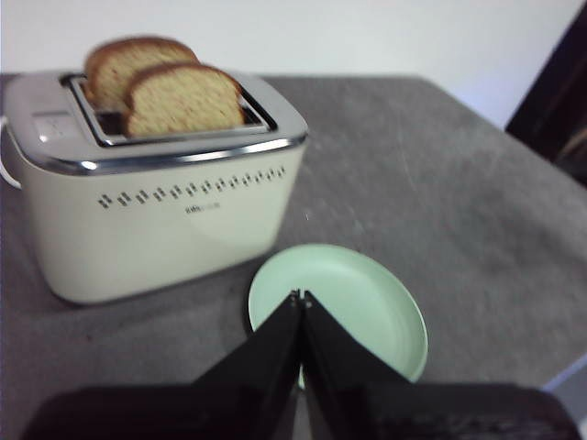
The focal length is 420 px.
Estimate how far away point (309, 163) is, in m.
0.687
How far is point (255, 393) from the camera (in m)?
0.068
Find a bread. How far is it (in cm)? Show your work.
Location: (113, 63)
Endpoints: (86, 95), (170, 39)
Size in the image = √((170 − 86)² + (95 − 39)²) = 101 px
Real size ≈ 8.8 cm
Distance = focal length × real size ÷ size in the image = 420 × 8.8 ÷ 101 = 36.6 cm
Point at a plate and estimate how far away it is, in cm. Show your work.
Location: (361, 293)
Endpoints: (256, 275), (424, 329)
Size in the image = √((424 − 256)² + (329 − 275)²) = 176 px
Real size ≈ 20.6 cm
Distance = focal length × real size ÷ size in the image = 420 × 20.6 ÷ 176 = 49.2 cm
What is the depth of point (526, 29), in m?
1.315
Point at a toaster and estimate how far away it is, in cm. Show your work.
Location: (133, 215)
Endpoints: (22, 187), (292, 187)
Size in the image = 292 − 22 = 270 px
Real size ≈ 23.6 cm
Distance = focal length × real size ÷ size in the image = 420 × 23.6 ÷ 270 = 36.7 cm
